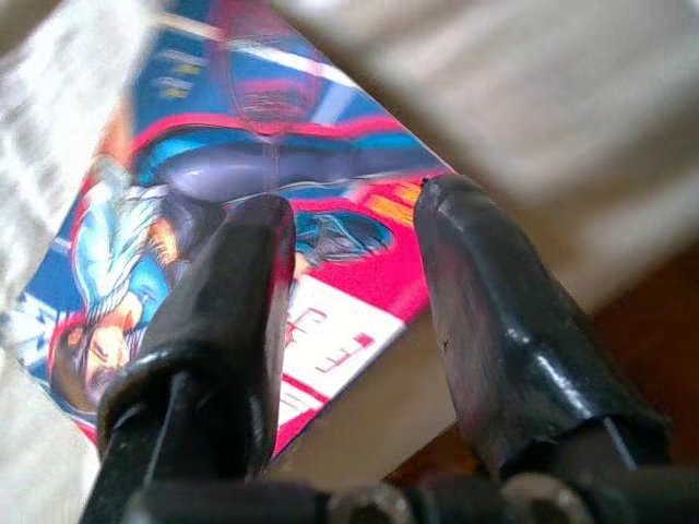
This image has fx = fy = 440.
[request] From the camera, how far is point column 342, row 287 in mm?
[reply] ~147 mm
[request] From the camera, how far is point column 125, row 341 in mm?
[reply] ~199 mm
[request] From the camera, how far is point column 249, row 240 in mm?
[reply] ~69 mm
[request] From the camera, how far is point column 79, row 447 in mm?
[reply] ~208 mm
[request] From the camera, how far is point column 451, row 201 in mm?
[reply] ~78 mm
[request] From the camera, how far is point column 75, row 477 in mm?
[reply] ~210 mm
[request] Depth reading at point column 284, row 201 in mm?
[reply] ~90 mm
